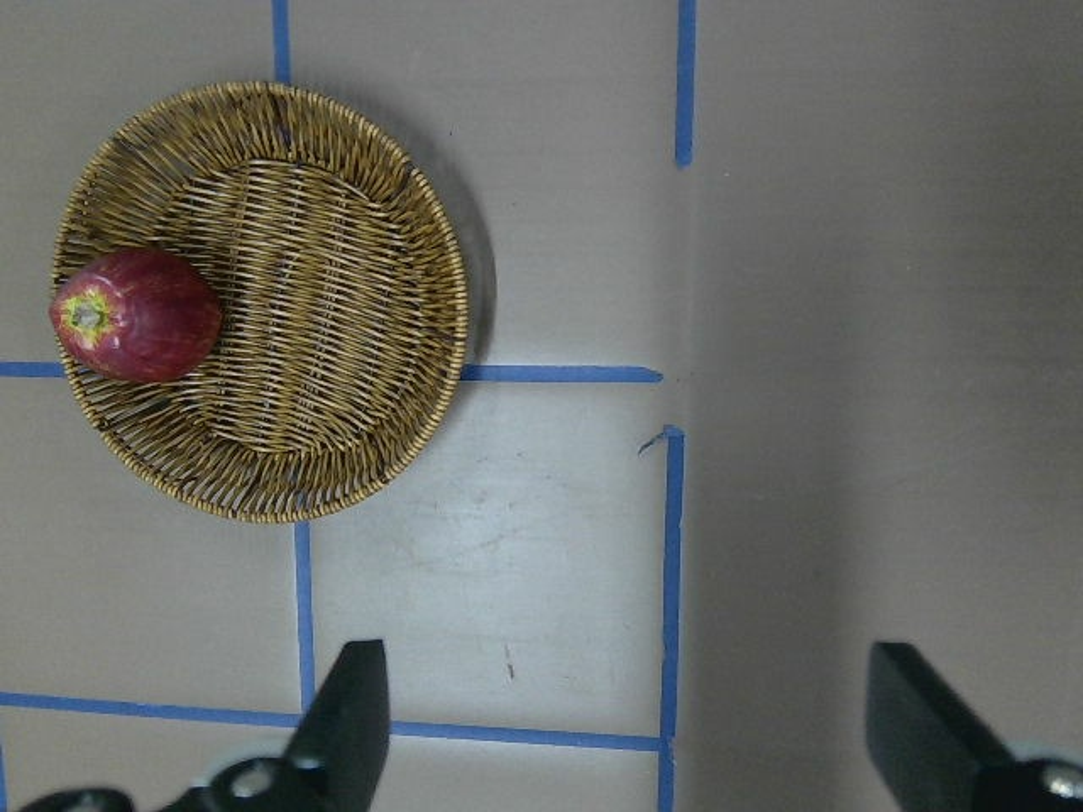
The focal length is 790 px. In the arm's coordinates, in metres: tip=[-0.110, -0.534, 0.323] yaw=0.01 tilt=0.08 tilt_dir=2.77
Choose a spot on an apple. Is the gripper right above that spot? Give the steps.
Apple: at (137, 313)
Spot straight below the gripper: (625, 374)
Offset right in the picture: about -0.257 m
Offset up in the picture: about 0.046 m
Picture right, in the arm's axes = (cos(yaw), sin(yaw)) = (cos(0.01), sin(0.01)) = (1.000, 0.010)
Picture up, in the arm's axes = (-sin(yaw), cos(yaw)) = (-0.010, 1.000)
Move = offset right * picture right + offset up * picture up = -0.257 * (1.000, 0.010) + 0.046 * (-0.010, 1.000) = (-0.257, 0.043) m
Target = tip + move = (-0.110, -0.534) + (-0.257, 0.043) = (-0.367, -0.491) m
Length of the move = sqrt((-0.257)^2 + 0.043^2) = 0.261 m
Lined up (within 0.02 m)? 0.261 >= 0.02, so no
